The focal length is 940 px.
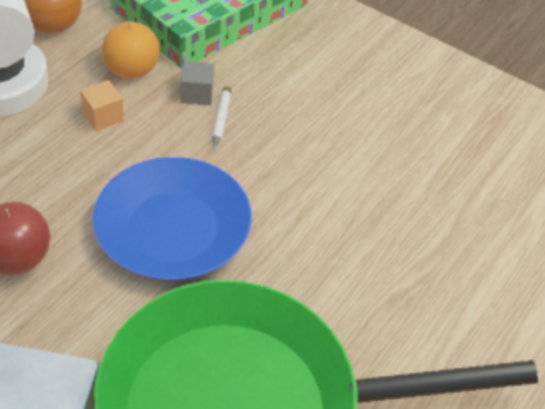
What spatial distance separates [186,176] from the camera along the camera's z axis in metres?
1.077

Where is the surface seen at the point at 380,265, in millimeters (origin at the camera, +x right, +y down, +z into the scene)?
(118, 66, 1031)

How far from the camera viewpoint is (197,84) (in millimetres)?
1147

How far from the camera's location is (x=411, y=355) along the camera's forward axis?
3.149ft

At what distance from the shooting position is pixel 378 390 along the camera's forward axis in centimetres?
87.8

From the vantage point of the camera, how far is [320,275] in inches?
40.02

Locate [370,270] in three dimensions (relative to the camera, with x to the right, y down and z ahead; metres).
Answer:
(0.106, 0.071, 1.026)

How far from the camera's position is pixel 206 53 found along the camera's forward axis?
1.229 meters

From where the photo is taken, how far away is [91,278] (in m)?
0.992

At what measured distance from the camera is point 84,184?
107.5 cm

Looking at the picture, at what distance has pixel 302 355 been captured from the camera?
0.941 m
